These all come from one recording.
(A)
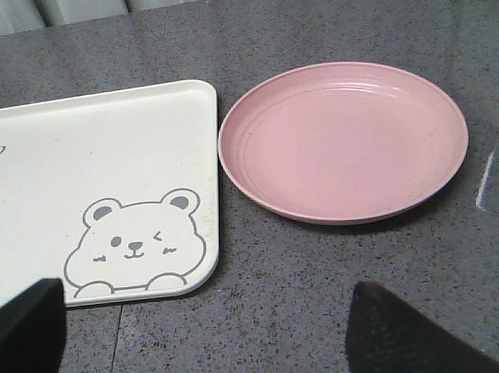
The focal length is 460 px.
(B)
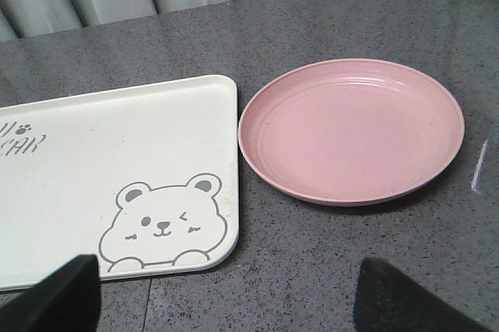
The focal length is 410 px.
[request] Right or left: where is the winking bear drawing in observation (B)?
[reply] Left
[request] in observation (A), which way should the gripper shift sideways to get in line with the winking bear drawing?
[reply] Left
